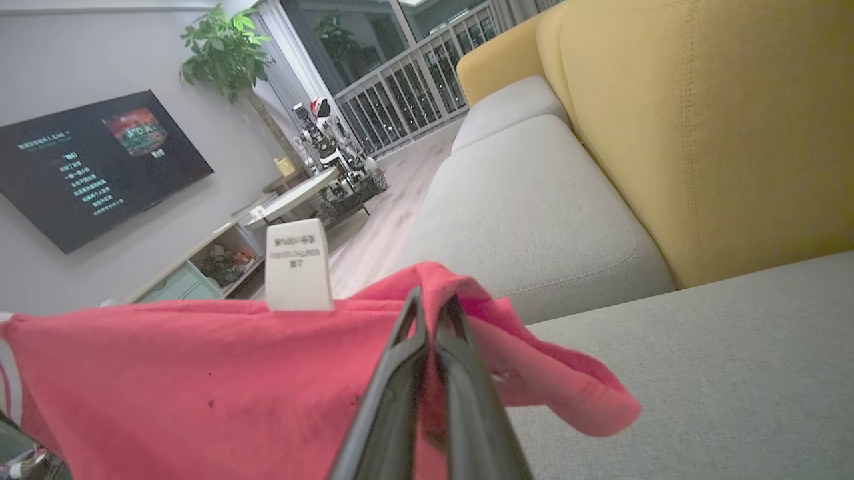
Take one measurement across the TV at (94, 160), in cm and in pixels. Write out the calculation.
Actual size ≈ 77.8 cm
Edges: (66, 110), (128, 219)
Size in the image = √((128 − 66)² + (219 − 110)²) = 125 px
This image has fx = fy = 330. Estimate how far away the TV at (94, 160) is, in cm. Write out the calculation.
Distance from the camera = focal length × actual size ÷ size in the image = 330 × 77.8 ÷ 125 = 205.4 cm
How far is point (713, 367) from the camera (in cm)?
29.0
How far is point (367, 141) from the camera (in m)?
4.333
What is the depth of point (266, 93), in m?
3.590
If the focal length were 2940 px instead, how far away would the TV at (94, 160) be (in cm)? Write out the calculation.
Distance from the camera = focal length × actual size ÷ size in the image = 2940 × 77.8 ÷ 125 = 1829.9 cm
